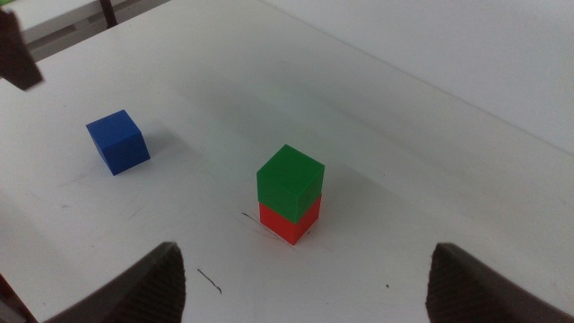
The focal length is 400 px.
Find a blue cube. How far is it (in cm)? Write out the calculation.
Location: (114, 131)
Endpoints: (107, 117), (131, 166)
Size in pixels = √((131 - 107)² + (166 - 117)²) = 55 px
Actual size ≈ 6.7 cm
Distance from the camera = focal length · actual size / size in pixels = 400 · 6.7 / 55 = 48.7 cm
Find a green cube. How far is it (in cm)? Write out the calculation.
Location: (290, 176)
Endpoints: (271, 209), (306, 156)
Size in pixels = √((306 - 271)² + (209 - 156)²) = 64 px
Actual size ≈ 6.8 cm
Distance from the camera = focal length · actual size / size in pixels = 400 · 6.8 / 64 = 42.5 cm
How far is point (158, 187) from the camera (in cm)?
50.2
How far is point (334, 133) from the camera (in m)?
0.579
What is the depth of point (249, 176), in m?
0.520
